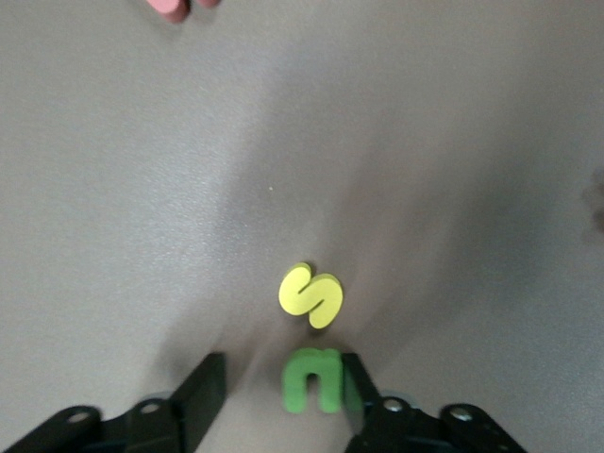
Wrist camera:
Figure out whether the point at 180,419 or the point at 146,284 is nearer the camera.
The point at 180,419.
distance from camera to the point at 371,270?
0.146 metres.
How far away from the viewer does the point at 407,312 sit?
0.148 metres.
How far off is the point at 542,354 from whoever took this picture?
0.150 metres.
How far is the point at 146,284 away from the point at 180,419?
0.057 metres.
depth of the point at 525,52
0.137 metres.
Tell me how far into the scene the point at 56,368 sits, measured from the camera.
0.150 metres.
